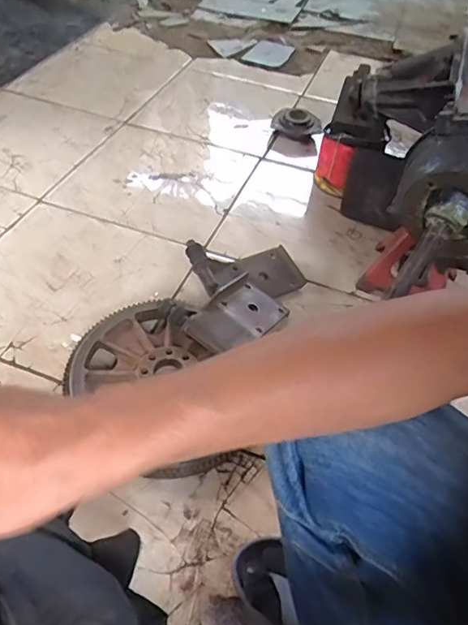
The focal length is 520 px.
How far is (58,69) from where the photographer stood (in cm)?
149.7

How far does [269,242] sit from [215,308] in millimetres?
302

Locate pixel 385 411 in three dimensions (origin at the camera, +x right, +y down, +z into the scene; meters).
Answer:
(0.089, 0.057, 0.307)

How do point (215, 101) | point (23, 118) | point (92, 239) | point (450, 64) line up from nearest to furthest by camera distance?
point (450, 64)
point (92, 239)
point (23, 118)
point (215, 101)

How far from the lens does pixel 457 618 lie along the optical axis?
0.344m

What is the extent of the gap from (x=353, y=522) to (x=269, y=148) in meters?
1.191

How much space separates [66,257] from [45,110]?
60.6 cm

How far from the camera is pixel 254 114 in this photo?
149.3cm

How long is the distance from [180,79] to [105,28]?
1.358ft

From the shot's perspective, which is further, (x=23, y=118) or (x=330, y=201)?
(x=23, y=118)

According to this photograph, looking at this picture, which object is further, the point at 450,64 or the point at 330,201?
the point at 330,201

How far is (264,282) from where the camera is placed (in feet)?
3.385

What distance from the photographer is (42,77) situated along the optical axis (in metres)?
1.474

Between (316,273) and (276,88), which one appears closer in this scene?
(316,273)

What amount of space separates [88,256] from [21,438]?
84.7cm

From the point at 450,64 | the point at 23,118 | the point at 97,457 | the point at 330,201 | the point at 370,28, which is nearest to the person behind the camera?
the point at 97,457

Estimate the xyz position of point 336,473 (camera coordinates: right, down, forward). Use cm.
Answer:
(6.6, 10.4, 34.0)

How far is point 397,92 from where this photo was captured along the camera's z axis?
1004 mm

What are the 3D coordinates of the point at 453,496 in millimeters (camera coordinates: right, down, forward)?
(138, 115, 334)

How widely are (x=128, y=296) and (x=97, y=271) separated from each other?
0.094m

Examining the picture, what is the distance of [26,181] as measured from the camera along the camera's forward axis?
3.939ft

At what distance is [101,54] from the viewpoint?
156.9cm

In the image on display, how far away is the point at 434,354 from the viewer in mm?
300
